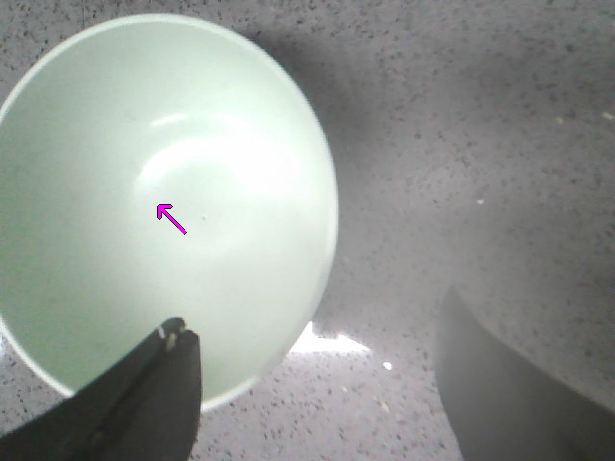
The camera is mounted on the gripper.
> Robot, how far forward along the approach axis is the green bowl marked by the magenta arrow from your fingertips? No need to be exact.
Depth-wise, along the approach, the green bowl marked by the magenta arrow lies in front of the fingers by 4 inches.
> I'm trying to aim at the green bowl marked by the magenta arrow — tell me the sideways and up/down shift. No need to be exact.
Getting the TCP in line with the green bowl marked by the magenta arrow takes 3 inches left and 0 inches up.
